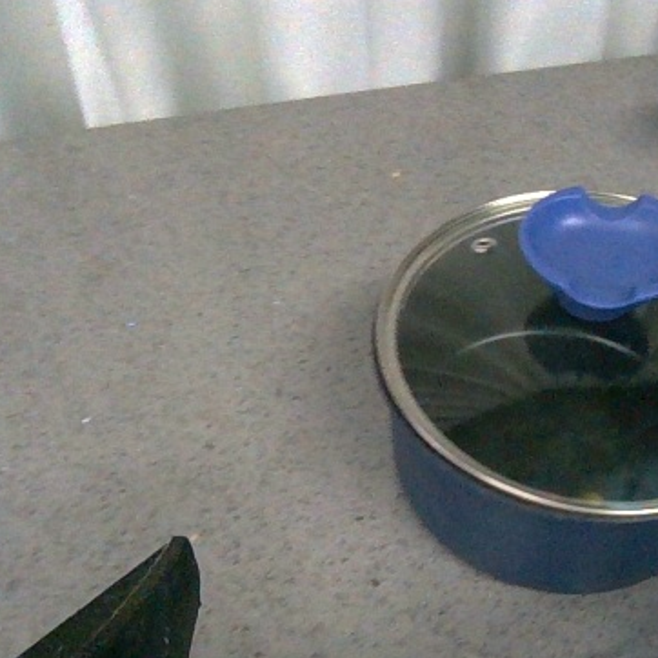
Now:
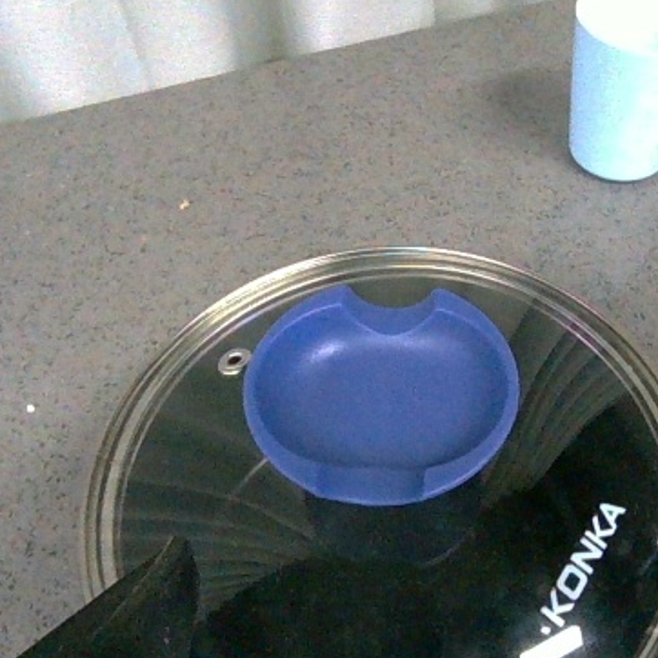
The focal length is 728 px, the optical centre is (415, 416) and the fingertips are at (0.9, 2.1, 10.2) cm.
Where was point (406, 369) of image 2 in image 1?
[623, 239]
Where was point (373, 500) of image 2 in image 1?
[602, 302]
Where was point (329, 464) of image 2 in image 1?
[575, 279]
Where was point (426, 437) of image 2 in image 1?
[636, 273]
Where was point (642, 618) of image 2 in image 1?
out of view
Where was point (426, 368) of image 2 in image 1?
[636, 239]
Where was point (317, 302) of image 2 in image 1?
[563, 193]
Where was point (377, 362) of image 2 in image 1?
[603, 233]
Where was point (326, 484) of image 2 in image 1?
[573, 288]
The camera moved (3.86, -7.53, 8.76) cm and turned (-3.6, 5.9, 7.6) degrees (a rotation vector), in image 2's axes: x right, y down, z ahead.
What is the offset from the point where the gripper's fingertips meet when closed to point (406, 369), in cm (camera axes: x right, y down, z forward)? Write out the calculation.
Same point in image 1: (623, 239)
Lens distortion: small
With the camera's turn undone = (623, 239) rotated by (3.6, -5.9, -7.6) degrees = (519, 173)
Parallax in y = 173 − 369 = -196 px
Pixels from centre = 173 − 416 = -243 px
Depth = (focal length × move down − pixels from centre × move ahead) ÷ parallax = (728 × (-7.53) − (-243) × 8.76) ÷ (-196) = (-5481.84 − (-2128.68)) ÷ (-196) = -3353.16 ÷ (-196) = 17.1 cm
Right of the camera = (x − centre x) × depth ÷ focal length = (406 − 415) × 17.1 ÷ 728 = -0.2 cm
Down from the camera = (y − centre y) × depth ÷ focal length = (369 − 416) × 17.1 ÷ 728 = -1.1 cm
From the fingertips = (right, down, depth) − fingertips = (-0.2, -1.1, 17.1) − (0.9, 2.1, 10.2) = (-1.1, -3.2, 6.9) cm
Between the fingers? no
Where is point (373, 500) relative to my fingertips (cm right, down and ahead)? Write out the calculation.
Same point in image 1: (602, 302)
Lens distortion: small
With the camera's turn undone = (602, 302) rotated by (3.6, -5.9, -7.6) degrees = (506, 239)
Parallax in y = 239 − 500 = -261 px
Pixels from centre = 239 − 416 = -177 px
Depth = (focal length × move down − pixels from centre × move ahead) ÷ parallax = (728 × (-7.53) − (-177) × 8.76) ÷ (-261) = (-5481.84 − (-1550.52)) ÷ (-261) = -3931.32 ÷ (-261) = 15.1 cm
Right of the camera = (x − centre x) × depth ÷ focal length = (373 − 415) × 15.1 ÷ 728 = -0.9 cm
Down from the camera = (y − centre y) × depth ÷ focal length = (500 − 416) × 15.1 ÷ 728 = 1.7 cm
From the fingertips = (right, down, depth) − fingertips = (-0.9, 1.7, 15.1) − (0.9, 2.1, 10.2) = (-1.8, -0.4, 4.9) cm
Between the fingers? no
